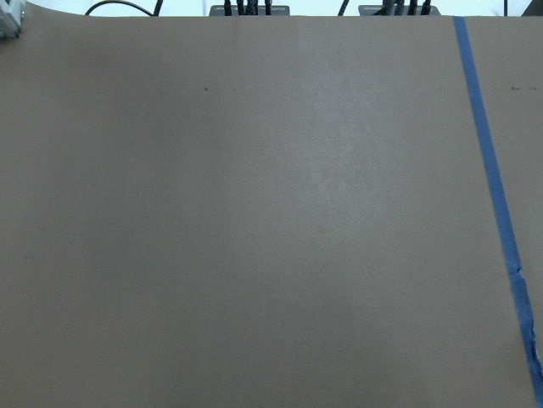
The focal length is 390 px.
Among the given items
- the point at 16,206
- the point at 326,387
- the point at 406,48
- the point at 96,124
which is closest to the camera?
the point at 326,387

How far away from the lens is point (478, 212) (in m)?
0.28

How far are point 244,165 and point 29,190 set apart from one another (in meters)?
0.15

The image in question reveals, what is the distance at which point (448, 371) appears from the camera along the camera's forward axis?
0.777 feet

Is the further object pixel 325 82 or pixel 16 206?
pixel 325 82

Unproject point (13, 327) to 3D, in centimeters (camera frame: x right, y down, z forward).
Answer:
(-16.2, 7.8, 24.5)

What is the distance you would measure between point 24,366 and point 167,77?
0.23m

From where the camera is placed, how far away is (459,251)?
26.5cm

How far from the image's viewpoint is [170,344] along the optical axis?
242 mm

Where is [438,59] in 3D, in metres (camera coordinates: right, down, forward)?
(0.139, -0.120, 0.328)

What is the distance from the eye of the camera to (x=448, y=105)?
0.31 m

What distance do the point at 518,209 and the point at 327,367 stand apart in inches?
6.86

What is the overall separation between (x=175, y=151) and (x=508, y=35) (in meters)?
0.30

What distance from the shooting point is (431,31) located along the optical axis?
33.9cm

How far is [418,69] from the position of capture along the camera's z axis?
32.4 centimetres

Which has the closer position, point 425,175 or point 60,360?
point 60,360

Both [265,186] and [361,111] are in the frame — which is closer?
[265,186]

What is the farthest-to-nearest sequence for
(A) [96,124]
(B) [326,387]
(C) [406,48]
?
(C) [406,48], (A) [96,124], (B) [326,387]

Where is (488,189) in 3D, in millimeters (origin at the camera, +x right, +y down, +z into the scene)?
(156, -10, 283)

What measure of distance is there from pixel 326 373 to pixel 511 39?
0.32 m

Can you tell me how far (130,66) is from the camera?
1.059 feet

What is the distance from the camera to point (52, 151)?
0.29 m

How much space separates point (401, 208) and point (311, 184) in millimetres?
66
